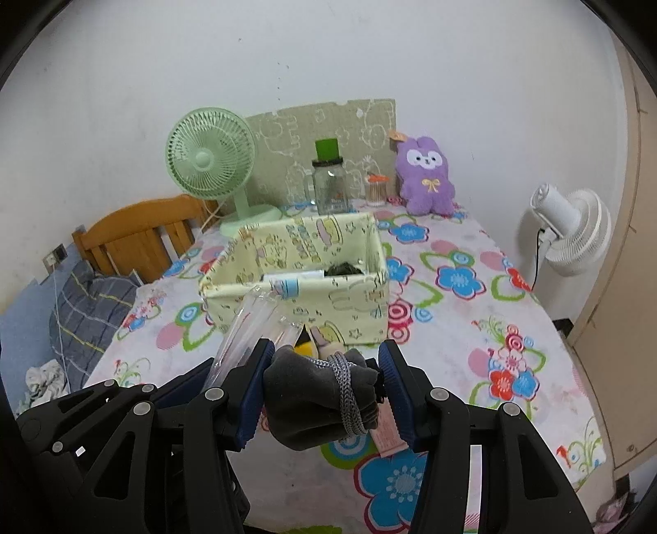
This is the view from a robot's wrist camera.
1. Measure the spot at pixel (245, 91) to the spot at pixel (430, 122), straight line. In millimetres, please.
512 mm
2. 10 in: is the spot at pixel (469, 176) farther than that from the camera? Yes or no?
yes
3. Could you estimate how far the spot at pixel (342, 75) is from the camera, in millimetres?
491 mm
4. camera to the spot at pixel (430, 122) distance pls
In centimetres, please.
54.1 cm
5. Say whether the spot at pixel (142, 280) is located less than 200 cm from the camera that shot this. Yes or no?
yes
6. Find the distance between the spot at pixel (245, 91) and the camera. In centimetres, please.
52.5 cm
